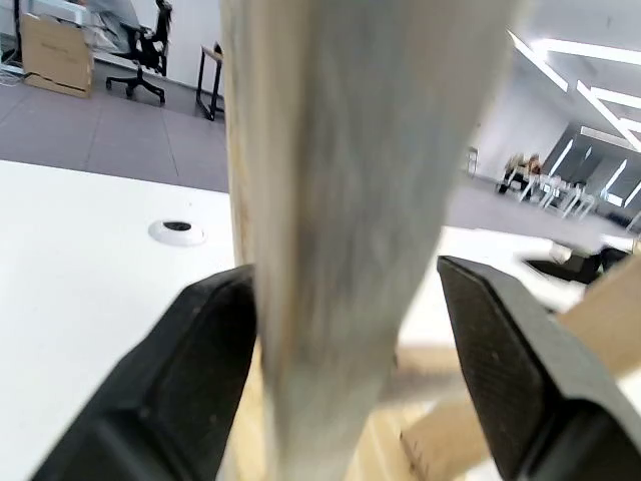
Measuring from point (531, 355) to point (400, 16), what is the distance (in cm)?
5.9

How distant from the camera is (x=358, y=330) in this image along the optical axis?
7.1 cm

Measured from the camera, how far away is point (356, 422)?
9.2 cm

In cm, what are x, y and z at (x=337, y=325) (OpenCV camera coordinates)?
(0.1, 1.5, 6.8)

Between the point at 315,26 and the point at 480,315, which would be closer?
the point at 315,26

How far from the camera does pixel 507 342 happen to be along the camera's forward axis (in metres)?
0.06

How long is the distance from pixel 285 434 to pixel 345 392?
0.02m

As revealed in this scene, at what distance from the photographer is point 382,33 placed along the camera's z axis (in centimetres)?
4.5

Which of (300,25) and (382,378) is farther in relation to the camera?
(382,378)

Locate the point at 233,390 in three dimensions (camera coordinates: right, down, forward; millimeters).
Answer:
(-23, 32, 72)

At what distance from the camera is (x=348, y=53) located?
45 millimetres

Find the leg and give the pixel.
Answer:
(340,199)

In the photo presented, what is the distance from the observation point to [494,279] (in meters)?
0.07

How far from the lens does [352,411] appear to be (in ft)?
0.29

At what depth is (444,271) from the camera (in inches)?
3.37

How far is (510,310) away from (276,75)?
0.199 ft

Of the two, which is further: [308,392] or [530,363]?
[308,392]

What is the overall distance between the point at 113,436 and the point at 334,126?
59 mm
